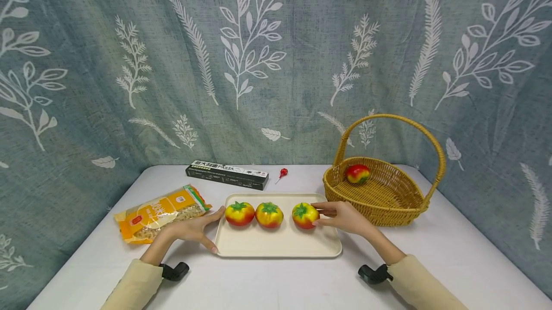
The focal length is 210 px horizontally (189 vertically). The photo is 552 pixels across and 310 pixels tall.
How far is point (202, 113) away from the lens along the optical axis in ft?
2.208

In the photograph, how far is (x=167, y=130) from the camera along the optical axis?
71.9 cm

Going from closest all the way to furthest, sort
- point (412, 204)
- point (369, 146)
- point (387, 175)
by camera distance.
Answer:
point (412, 204) → point (387, 175) → point (369, 146)

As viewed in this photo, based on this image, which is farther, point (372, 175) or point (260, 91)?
point (372, 175)

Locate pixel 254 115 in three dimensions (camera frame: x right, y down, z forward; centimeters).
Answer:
(-4.7, -13.5, 66.4)

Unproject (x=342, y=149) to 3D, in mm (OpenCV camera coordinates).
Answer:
(222, -16, 646)

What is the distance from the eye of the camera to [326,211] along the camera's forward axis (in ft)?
1.791

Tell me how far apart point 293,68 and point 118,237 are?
2.204 ft

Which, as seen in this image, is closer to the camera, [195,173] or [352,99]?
[352,99]

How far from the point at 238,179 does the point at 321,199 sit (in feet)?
0.888

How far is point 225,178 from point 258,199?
0.490 ft

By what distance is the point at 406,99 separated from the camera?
0.631m

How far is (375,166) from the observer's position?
0.702m

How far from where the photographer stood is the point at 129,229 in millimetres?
529

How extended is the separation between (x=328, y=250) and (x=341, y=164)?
11.69 inches

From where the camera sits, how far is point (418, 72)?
59.7 cm

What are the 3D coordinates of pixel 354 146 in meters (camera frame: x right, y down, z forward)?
(0.301, -0.032, 0.753)

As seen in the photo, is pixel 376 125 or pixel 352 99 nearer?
pixel 352 99

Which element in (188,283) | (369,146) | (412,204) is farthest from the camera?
(369,146)

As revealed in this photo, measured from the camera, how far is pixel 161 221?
546 mm

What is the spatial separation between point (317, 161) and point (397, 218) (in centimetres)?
34.5

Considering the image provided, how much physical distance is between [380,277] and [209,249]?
1.174 feet

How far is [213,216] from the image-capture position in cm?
53.7
